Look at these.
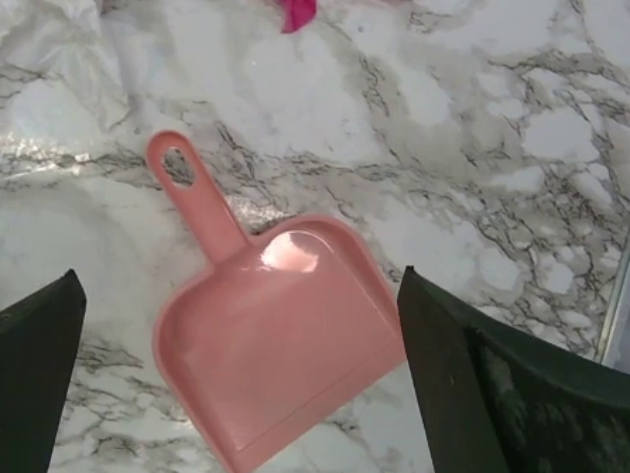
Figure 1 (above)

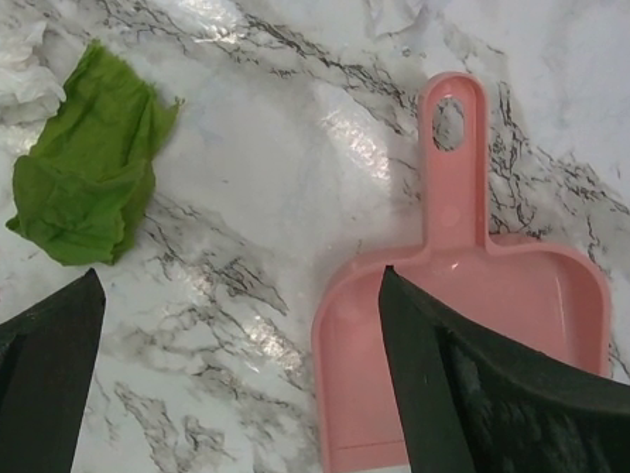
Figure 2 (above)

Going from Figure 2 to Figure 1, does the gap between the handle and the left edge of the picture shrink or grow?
shrink
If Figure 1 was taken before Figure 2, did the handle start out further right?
no
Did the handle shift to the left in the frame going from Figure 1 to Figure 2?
no
